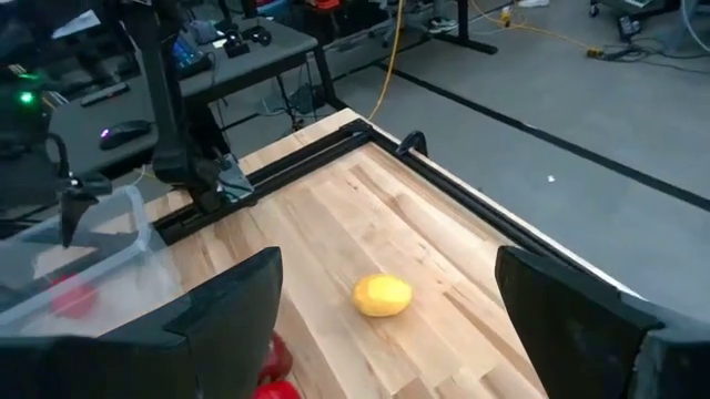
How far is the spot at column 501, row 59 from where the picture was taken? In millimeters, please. 3198 millimeters
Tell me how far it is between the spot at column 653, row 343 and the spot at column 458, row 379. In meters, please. 0.414 meters
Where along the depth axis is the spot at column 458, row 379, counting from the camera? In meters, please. 0.419 meters
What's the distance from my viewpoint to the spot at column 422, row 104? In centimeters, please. 286.3 centimeters
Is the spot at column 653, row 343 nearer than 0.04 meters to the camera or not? no
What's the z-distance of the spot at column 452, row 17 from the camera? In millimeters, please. 3946 millimeters
